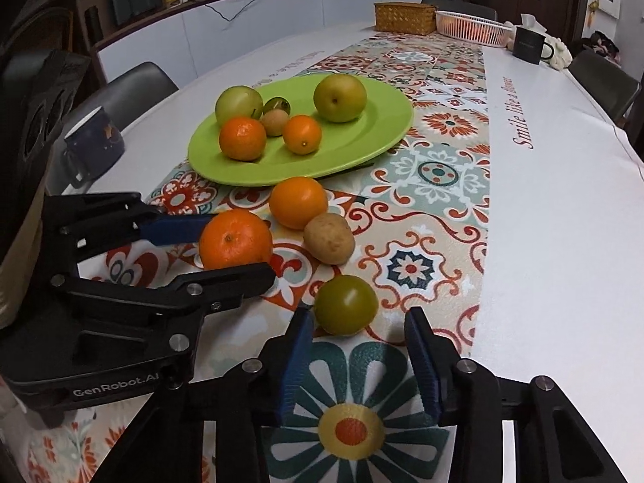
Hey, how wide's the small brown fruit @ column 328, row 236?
2.4cm
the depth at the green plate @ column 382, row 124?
22.1cm
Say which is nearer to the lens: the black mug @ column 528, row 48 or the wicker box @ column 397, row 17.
The black mug
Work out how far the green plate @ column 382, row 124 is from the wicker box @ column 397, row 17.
65.7cm
